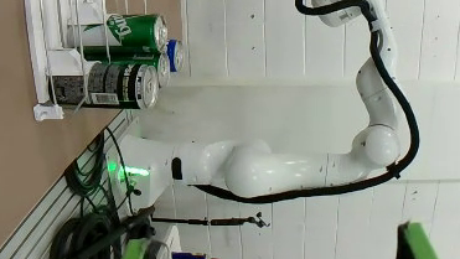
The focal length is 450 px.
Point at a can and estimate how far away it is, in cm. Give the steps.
Location: (115, 84)
Endpoints: (104, 63), (104, 107)
Apparent span = 107 - 63 = 44 px
Real span ~ 5.3 cm
Depth = focal length * real span / apparent span = 450 * 5.3 / 44 = 54.2 cm
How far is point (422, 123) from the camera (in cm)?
232.4
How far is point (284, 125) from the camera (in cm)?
227.9
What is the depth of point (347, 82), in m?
2.23
